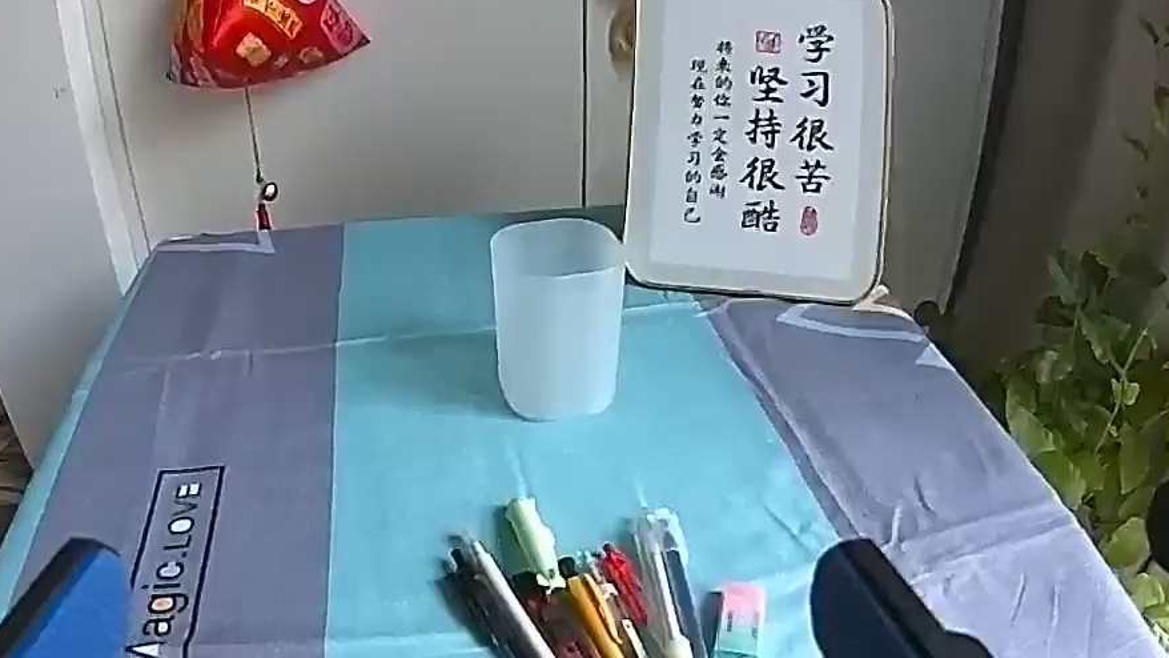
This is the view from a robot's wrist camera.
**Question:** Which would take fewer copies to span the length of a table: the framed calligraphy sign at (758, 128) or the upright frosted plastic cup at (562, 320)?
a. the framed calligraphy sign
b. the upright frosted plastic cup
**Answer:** a

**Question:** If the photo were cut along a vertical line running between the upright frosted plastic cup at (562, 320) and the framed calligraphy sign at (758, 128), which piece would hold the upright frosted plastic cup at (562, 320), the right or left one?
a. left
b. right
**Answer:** a

